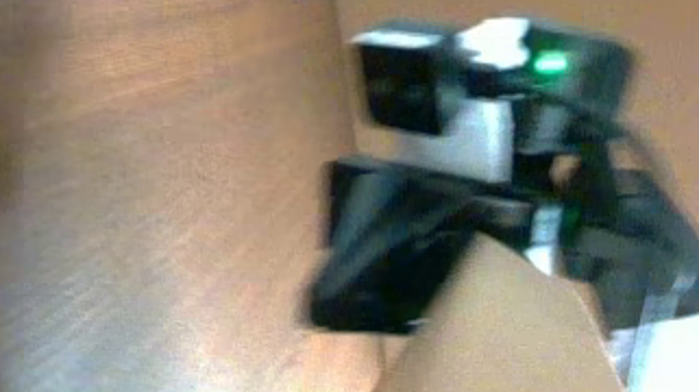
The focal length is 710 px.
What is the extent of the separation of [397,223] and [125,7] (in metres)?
0.23

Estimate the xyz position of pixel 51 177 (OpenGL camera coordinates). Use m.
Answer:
(-0.136, 0.008, -0.314)

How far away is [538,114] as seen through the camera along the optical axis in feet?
1.13

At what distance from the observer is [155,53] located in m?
0.43

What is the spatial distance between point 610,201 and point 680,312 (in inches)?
2.64

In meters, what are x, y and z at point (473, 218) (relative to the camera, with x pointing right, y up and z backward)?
(0.049, -0.009, -0.286)

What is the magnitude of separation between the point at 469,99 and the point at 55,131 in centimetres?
18.8

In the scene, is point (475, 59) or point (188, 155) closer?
point (475, 59)

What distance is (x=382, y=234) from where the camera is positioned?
26.9 centimetres

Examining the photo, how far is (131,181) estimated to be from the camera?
385 mm

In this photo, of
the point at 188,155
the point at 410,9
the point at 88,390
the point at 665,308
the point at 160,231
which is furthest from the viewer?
the point at 410,9

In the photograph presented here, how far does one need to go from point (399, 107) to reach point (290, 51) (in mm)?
447

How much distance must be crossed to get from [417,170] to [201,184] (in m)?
0.21

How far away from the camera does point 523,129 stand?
34.4cm

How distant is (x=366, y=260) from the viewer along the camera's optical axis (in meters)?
0.26

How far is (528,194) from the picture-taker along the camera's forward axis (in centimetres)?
29.5

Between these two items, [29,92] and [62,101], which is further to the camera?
[62,101]

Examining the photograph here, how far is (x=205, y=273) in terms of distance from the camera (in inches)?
18.61

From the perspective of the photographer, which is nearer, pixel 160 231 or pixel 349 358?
pixel 160 231

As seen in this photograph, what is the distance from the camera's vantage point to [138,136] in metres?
0.40

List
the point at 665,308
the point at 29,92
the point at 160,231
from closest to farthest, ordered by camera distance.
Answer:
1. the point at 29,92
2. the point at 665,308
3. the point at 160,231

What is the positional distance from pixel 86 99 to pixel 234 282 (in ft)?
0.69

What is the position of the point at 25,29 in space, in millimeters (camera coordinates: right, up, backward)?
(-145, 74, -305)
